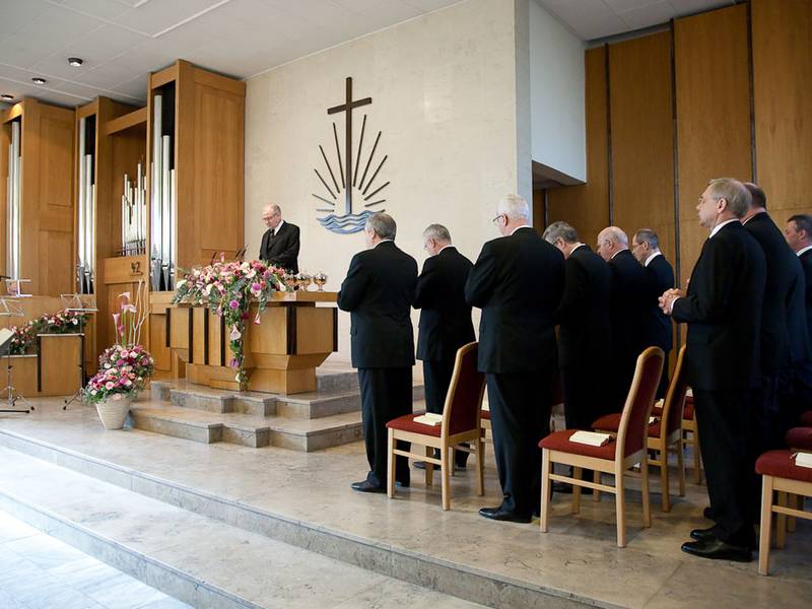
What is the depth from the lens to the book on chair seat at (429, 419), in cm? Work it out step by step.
Edges: (413, 417), (441, 422)
Physical span across the view ≈ 15.1 cm
Span in pixels = √((441 - 413)² + (422 - 417)²) = 28 px
Focal length ≈ 650 px
Distance from the camera = focal length · physical span / span in pixels = 650 · 15.1 / 28 = 350.5 cm
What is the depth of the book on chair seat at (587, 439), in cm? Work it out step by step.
Edges: (569, 436), (609, 441)
Physical span across the view ≈ 17.6 cm
Span in pixels = √((609 - 569)² + (441 - 436)²) = 40 px
Distance from the camera = focal length · physical span / span in pixels = 650 · 17.6 / 40 = 286.0 cm
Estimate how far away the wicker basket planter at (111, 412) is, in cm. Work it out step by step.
Edges: (95, 405), (130, 405)
Physical span across the view ≈ 29.9 cm
Span in pixels = 130 - 95 = 35 px
Distance from the camera = focal length · physical span / span in pixels = 650 · 29.9 / 35 = 555.3 cm
